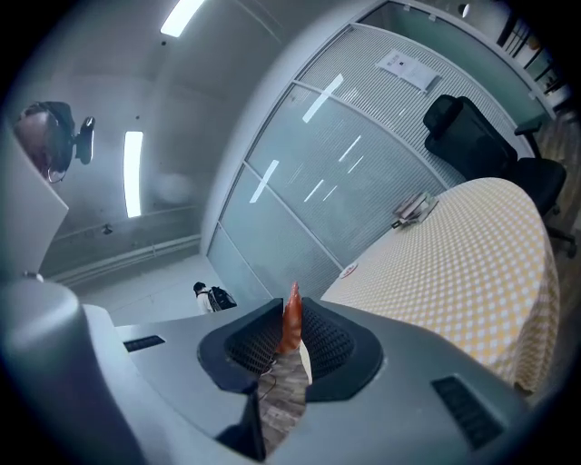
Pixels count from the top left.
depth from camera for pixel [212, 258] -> Around 99.3 in.
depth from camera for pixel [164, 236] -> Around 97.1 in.
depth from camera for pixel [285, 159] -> Around 51.2 in.
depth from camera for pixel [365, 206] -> Around 40.1 in.
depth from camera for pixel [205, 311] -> Around 64.3 in.
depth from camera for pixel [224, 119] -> Around 65.0 in.
